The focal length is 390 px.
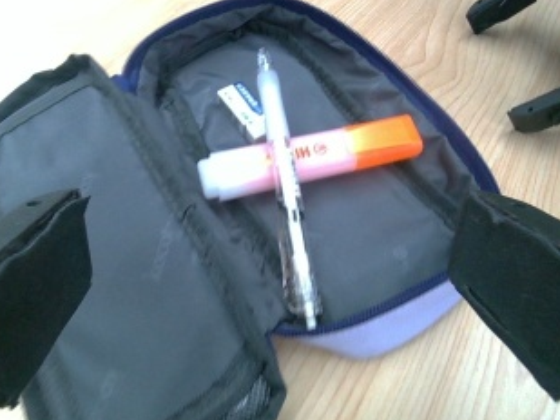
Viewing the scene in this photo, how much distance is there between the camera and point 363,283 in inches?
7.80

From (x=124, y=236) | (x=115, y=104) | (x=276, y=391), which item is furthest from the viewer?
(x=115, y=104)

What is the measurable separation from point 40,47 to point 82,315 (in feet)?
0.70

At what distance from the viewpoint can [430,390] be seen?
7.39 inches

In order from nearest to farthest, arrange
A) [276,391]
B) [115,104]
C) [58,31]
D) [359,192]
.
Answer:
1. [276,391]
2. [115,104]
3. [359,192]
4. [58,31]

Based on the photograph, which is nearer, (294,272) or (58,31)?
(294,272)

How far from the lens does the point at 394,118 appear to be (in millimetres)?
222

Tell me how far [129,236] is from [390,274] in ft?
0.42

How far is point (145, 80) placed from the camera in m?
0.23

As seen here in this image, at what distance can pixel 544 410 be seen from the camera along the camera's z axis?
0.19 meters

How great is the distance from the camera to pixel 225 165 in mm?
200

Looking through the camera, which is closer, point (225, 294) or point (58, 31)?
point (225, 294)

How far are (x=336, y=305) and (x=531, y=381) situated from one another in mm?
98

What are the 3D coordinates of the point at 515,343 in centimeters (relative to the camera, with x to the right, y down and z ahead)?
(4.6, 2.6, 8.2)

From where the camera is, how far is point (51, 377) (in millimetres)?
159

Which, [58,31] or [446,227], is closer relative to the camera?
[446,227]

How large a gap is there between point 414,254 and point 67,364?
0.17 meters

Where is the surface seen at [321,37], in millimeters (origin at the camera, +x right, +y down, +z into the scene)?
(26, -110, 253)

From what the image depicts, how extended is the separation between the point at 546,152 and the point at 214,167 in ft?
0.69

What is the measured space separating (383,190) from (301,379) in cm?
10.9

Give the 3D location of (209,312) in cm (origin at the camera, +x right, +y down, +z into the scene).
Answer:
(-3.0, 4.3, 16.3)

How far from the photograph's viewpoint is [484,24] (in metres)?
0.30

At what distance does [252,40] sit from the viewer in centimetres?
26.6
